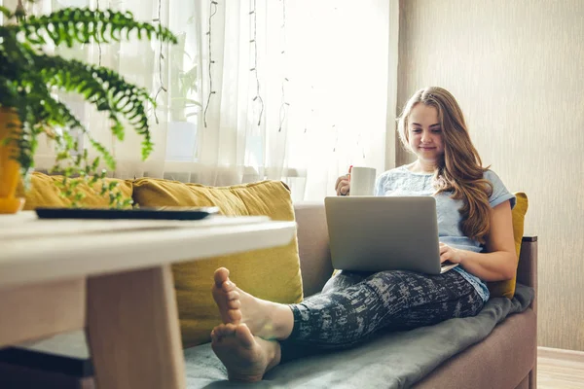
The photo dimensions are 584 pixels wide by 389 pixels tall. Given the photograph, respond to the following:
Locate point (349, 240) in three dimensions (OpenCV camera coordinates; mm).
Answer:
(154, 123, 1575)

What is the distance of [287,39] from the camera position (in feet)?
7.52

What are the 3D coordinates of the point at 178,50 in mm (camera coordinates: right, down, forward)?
(-335, -427, 1757)

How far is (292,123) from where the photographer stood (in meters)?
2.37

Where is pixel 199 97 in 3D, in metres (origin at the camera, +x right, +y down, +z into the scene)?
(-0.28, -0.29, 1.81)

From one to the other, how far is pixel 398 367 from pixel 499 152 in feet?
6.62

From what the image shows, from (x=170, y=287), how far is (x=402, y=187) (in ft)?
5.09

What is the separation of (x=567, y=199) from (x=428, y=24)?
3.78 feet

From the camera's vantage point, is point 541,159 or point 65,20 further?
point 541,159

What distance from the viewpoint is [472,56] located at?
300cm

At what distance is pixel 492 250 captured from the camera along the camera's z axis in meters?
1.83

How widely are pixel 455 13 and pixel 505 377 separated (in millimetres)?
2050

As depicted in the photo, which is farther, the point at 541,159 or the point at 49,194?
the point at 541,159

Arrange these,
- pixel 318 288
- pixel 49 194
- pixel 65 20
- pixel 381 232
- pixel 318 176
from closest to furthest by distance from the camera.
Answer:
pixel 65 20 < pixel 49 194 < pixel 381 232 < pixel 318 288 < pixel 318 176

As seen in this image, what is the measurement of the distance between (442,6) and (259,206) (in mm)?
1981

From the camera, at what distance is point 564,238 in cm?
272

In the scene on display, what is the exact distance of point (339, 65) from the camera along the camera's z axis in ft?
8.79

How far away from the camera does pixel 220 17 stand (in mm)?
1876

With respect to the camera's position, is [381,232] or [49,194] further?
[381,232]

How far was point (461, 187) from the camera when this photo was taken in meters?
1.87

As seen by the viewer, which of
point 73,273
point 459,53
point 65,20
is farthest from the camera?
point 459,53

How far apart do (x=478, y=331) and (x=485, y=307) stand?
0.26 meters

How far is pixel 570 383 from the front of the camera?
7.64ft
